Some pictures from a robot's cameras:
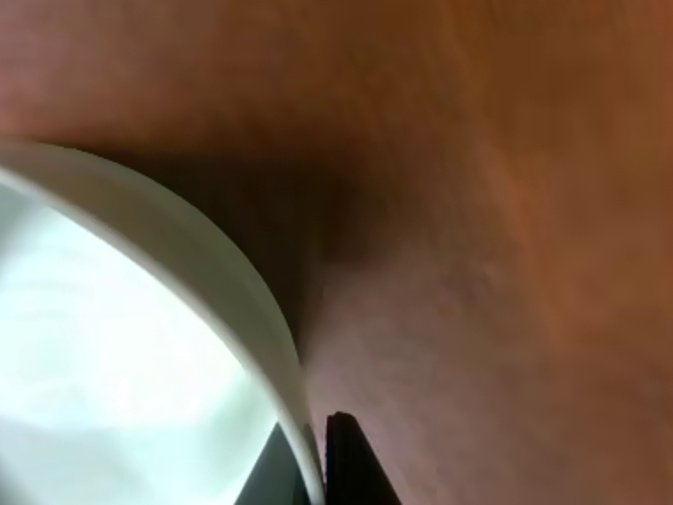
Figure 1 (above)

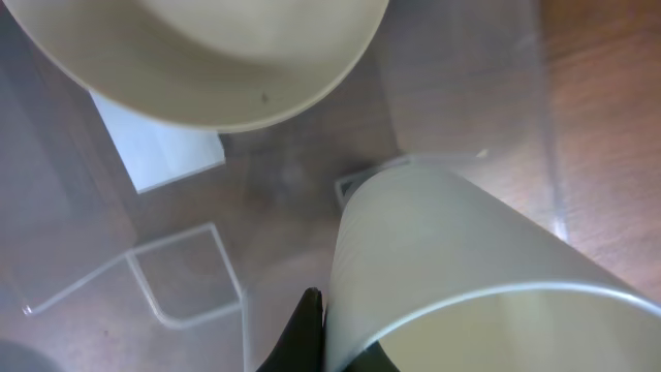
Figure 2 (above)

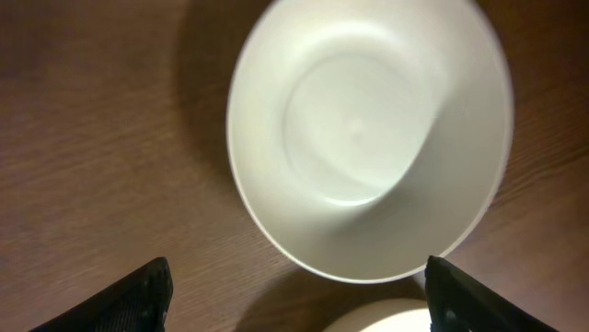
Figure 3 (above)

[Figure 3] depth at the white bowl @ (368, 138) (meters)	0.23
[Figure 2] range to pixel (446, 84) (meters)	0.28
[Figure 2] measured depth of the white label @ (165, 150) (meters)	0.25
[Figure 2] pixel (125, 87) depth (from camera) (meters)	0.19
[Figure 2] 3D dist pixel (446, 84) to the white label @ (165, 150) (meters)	0.23
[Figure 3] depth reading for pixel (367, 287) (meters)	0.25
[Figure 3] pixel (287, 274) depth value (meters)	0.23
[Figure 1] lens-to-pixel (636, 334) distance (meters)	0.12
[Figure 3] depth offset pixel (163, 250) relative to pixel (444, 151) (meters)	-0.03
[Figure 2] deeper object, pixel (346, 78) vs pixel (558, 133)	pixel (558, 133)
